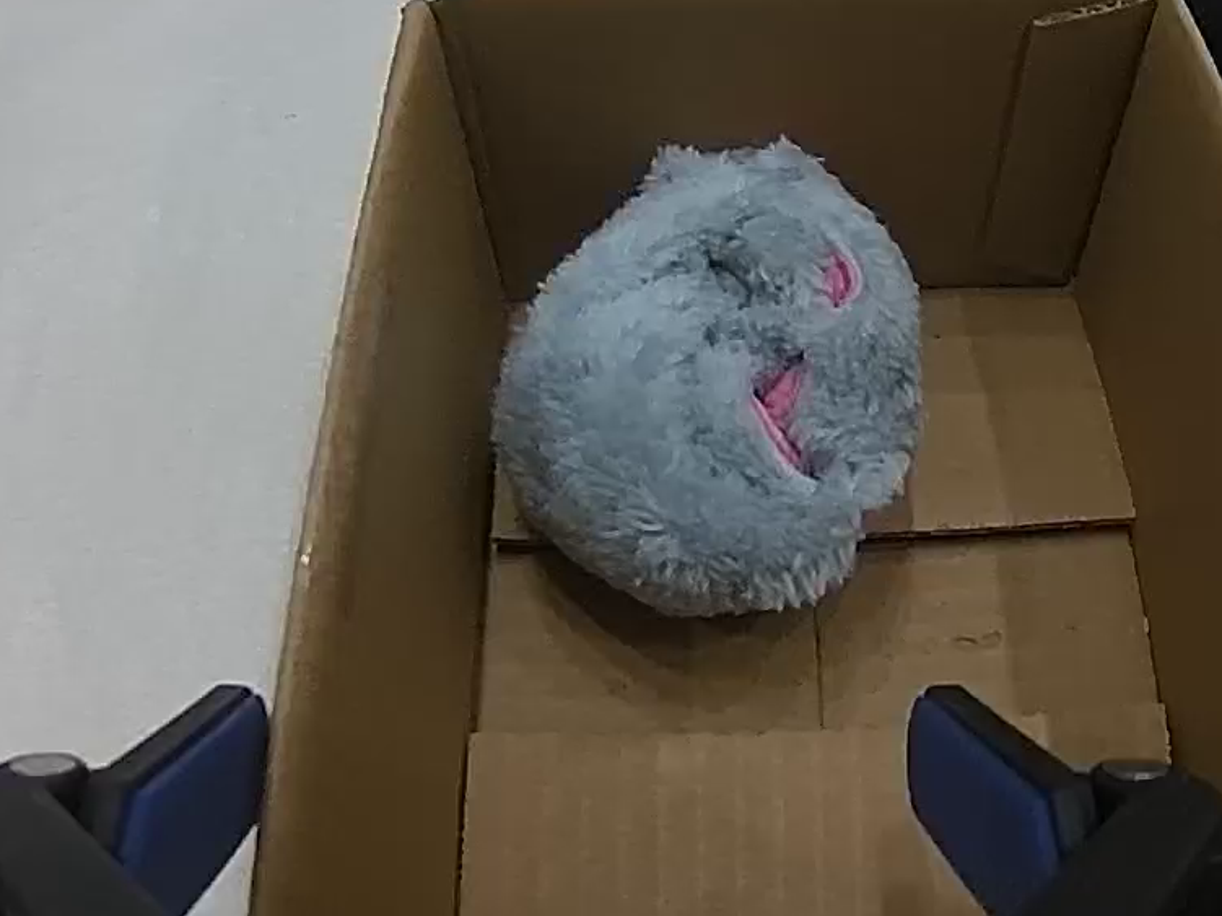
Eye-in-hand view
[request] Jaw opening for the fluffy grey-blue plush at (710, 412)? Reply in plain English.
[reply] Measured across, the fluffy grey-blue plush at (710, 412) comes to 8.4 cm.
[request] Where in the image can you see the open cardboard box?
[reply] (1173, 342)
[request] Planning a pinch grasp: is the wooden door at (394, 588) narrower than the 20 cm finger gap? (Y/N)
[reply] I can't spot any wooden door.
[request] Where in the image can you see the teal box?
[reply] I don't see the teal box anywhere in the frame.
